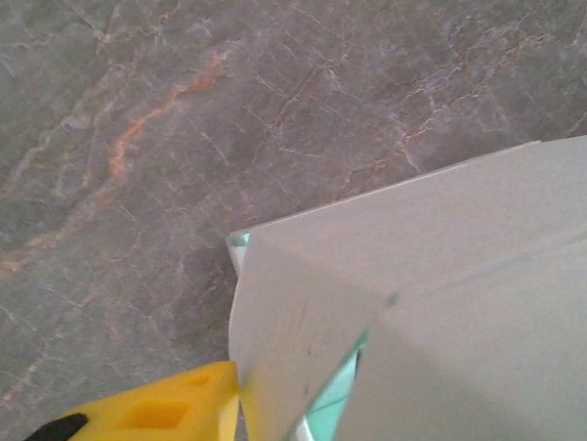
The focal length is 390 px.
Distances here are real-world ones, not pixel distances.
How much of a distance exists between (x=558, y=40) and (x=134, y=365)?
1.056ft

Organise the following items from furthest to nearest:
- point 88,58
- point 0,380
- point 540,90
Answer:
point 540,90
point 88,58
point 0,380

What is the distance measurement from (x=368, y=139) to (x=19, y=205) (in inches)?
7.34

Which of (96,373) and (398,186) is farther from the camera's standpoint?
(398,186)

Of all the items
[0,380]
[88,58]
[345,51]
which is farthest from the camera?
[345,51]

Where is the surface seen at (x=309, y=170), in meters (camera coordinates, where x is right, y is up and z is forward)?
(0.009, 0.028, 0.214)

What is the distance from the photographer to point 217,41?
21.2 centimetres

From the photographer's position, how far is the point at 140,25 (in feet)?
0.675

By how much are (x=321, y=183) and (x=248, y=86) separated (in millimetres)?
67

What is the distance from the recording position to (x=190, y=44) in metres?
0.210

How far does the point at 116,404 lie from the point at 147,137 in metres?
0.160

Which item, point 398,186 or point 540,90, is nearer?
point 398,186

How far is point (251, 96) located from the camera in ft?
0.698

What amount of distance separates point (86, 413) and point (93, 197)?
0.151 m

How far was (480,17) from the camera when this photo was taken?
0.243 metres

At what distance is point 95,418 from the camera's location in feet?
0.207

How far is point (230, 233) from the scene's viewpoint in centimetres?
20.4

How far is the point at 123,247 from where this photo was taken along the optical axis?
0.194 meters

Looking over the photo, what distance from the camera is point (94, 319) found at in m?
0.188

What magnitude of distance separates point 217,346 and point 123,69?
15.3 cm

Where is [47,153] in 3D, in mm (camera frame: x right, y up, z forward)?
(-124, 34, 192)

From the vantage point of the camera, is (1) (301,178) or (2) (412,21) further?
(2) (412,21)

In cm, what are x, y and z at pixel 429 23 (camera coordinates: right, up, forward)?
(8.3, 12.0, 23.6)
